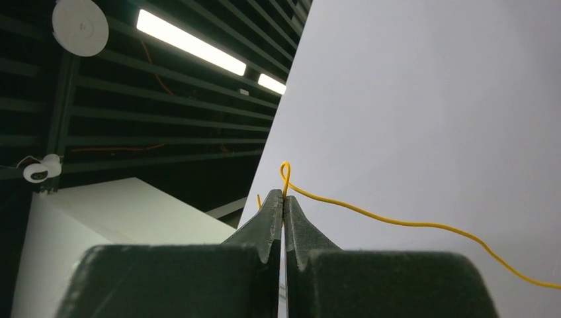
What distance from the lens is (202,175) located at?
253.4cm

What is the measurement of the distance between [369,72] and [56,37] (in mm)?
1172

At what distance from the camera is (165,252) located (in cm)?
3.4

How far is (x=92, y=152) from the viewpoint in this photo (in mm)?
1560

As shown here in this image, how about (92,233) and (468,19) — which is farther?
(92,233)

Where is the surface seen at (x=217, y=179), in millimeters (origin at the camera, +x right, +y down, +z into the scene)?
(-658, 174, 2783)

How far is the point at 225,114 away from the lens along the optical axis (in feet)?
8.344

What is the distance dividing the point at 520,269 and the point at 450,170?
25.1cm

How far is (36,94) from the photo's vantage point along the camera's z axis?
1159mm

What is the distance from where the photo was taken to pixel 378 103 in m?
0.675

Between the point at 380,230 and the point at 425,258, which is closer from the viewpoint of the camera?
the point at 425,258

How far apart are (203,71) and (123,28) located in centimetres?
70.5

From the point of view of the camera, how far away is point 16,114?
1147 mm

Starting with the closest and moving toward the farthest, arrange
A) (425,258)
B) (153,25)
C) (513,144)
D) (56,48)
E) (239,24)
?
(425,258) < (513,144) < (56,48) < (153,25) < (239,24)

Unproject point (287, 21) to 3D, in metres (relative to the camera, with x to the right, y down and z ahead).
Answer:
(0.019, -1.419, 2.877)

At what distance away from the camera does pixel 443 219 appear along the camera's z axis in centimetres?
64.4

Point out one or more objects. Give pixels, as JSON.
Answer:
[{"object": "yellow cable", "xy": [370, 213]}]

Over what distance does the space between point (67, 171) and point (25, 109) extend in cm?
35.7
